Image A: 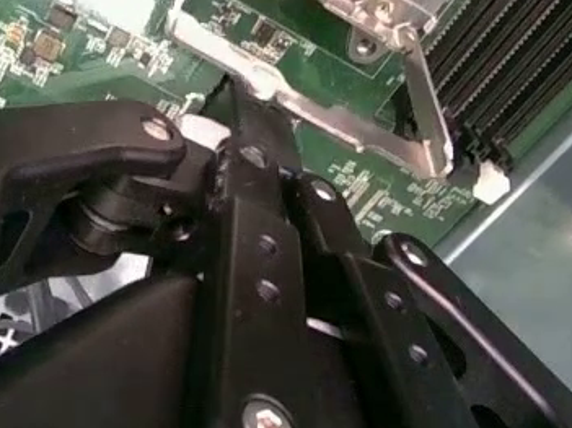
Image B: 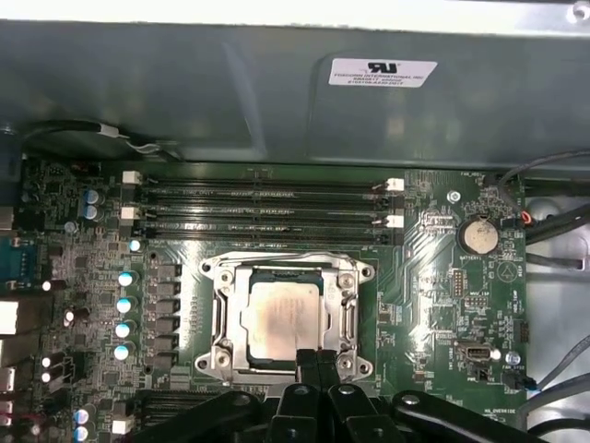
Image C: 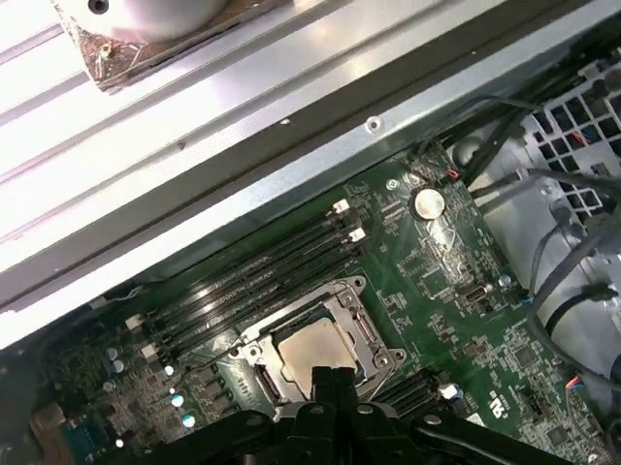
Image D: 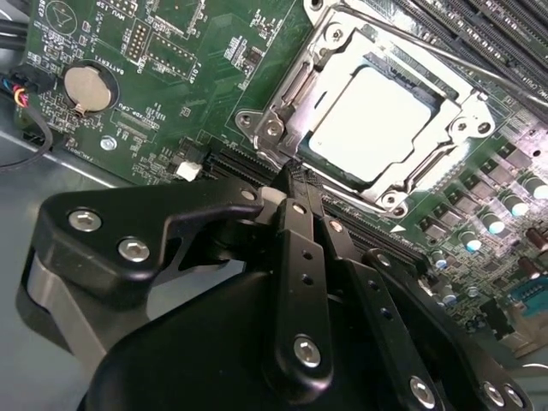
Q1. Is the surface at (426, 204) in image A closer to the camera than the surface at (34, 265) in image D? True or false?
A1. false

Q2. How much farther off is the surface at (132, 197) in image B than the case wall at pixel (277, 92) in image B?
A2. 7.4 centimeters

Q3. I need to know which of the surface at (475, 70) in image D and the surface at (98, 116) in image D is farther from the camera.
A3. the surface at (98, 116) in image D

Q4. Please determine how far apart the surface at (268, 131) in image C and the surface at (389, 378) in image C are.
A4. 20.3 centimeters

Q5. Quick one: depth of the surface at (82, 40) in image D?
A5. 14.1 centimeters

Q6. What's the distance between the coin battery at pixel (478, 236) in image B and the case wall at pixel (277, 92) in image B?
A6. 15.1 centimeters

